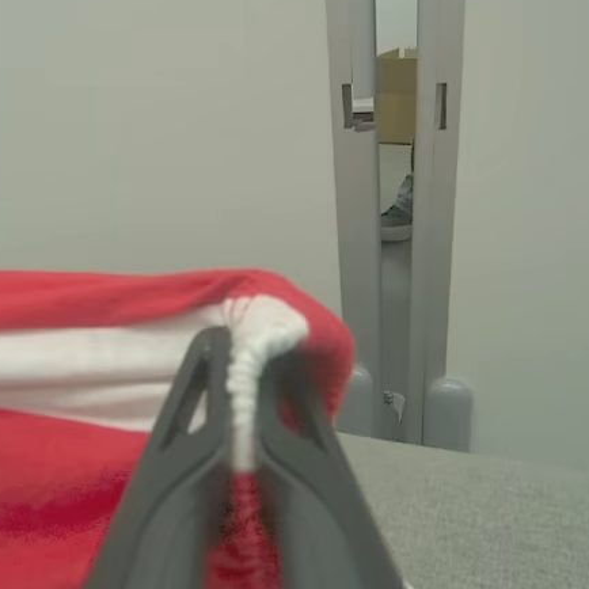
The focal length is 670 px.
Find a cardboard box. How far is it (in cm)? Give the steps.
Position in the image: (394, 91)
Endpoints: (394, 144), (397, 51)
Apparent span = sqrt((397 - 394)^2 + (144 - 51)^2) = 93 px
True span: about 7.1 cm
Distance from the camera = focal length * true span / apparent span = 670 * 7.1 / 93 = 51.2 cm
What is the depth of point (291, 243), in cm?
60.7
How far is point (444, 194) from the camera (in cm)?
53.5
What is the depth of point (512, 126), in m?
0.497
